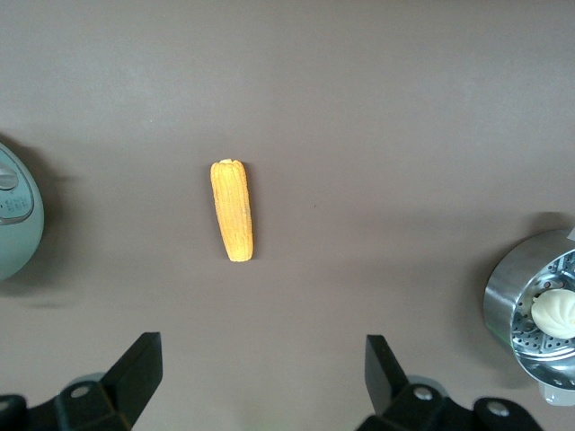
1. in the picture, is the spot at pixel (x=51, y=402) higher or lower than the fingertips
lower
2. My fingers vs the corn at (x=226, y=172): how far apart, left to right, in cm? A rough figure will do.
left: 7 cm
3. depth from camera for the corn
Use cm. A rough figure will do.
49 cm
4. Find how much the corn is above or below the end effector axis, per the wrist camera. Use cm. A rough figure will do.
up: 8 cm
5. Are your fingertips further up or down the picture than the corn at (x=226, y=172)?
down
